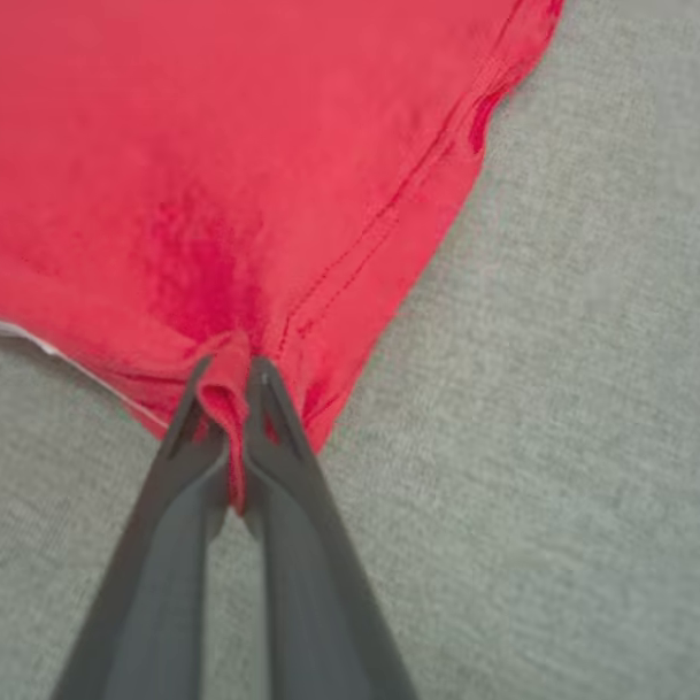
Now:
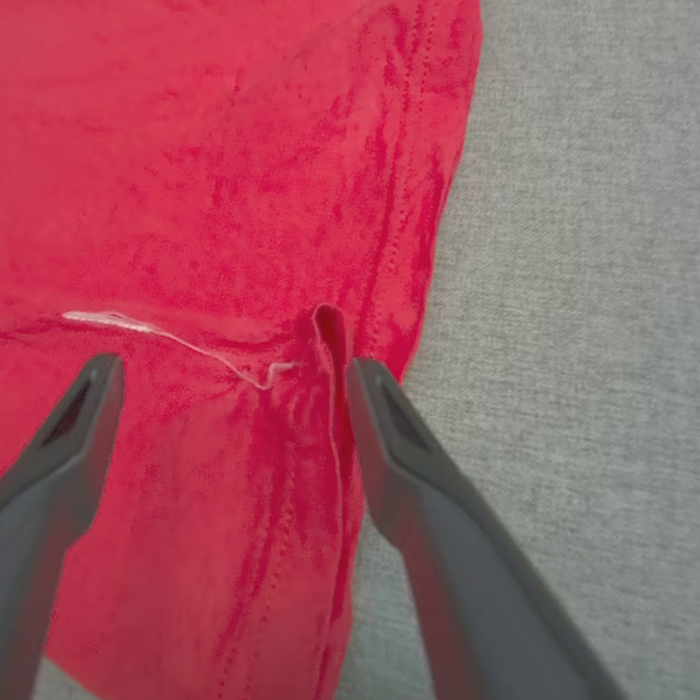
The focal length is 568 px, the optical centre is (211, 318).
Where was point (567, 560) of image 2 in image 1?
[637, 557]
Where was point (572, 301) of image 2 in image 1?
[687, 330]
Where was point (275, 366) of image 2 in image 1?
moved
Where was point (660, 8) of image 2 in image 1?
out of view
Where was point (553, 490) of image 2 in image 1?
[637, 493]
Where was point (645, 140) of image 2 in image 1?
out of view
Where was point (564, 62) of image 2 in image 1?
out of view
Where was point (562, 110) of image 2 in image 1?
out of view
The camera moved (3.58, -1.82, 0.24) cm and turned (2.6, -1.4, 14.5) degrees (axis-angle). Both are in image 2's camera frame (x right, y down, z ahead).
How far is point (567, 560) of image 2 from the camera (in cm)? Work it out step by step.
Same point in image 1: (637, 557)
Lens distortion: too large to triangulate
Depth ≈ 12.0 cm
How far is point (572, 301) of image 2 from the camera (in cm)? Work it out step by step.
Same point in image 1: (687, 330)
Lens distortion: too large to triangulate
Depth ≈ 14.1 cm
